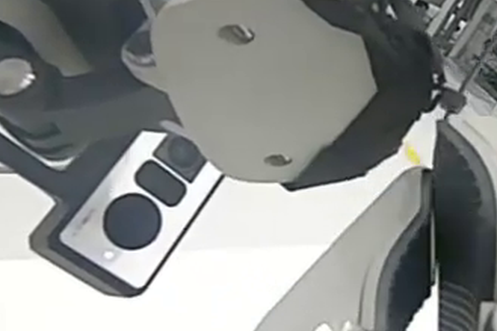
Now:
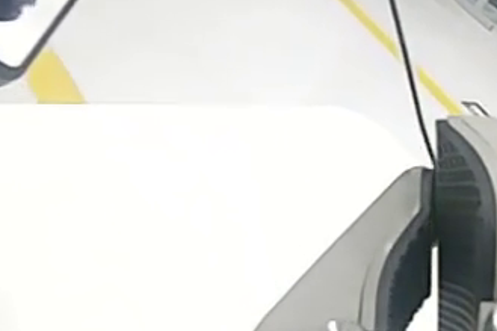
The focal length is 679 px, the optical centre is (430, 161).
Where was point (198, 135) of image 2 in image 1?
[244, 280]
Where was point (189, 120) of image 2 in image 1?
[236, 265]
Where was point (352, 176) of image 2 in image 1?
hidden
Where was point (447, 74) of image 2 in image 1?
hidden
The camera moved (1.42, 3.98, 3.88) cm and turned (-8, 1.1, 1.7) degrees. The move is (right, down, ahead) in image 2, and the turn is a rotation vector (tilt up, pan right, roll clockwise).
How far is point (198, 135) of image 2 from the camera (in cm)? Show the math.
Match in image 1: (244, 280)
Lens distortion: small
Without the rotation = (244, 280) rotated by (8, -1.1, -1.7) degrees = (235, 190)
Shift in y = 190 - 135 = 55 px
Pixels from centre = 190 - 161 = 29 px
Depth = (focal length * move down - pixels from centre * move ahead) / shift = (679 * 3.98 - 29 * 3.88) / 55 = (2702.42 - 112.52) / 55 = 2589.9 / 55 = 47.1 cm
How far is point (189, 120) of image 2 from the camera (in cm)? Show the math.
Match in image 1: (236, 265)
Lens distortion: small
Without the rotation = (236, 265) rotated by (8, -1.1, -1.7) degrees = (226, 176)
Shift in y = 176 - 120 = 56 px
Pixels from centre = 176 - 161 = 15 px
Depth = (focal length * move down - pixels from centre * move ahead) / shift = (679 * 3.98 - 15 * 3.88) / 56 = (2702.42 - 58.2) / 56 = 2644.22 / 56 = 47.2 cm
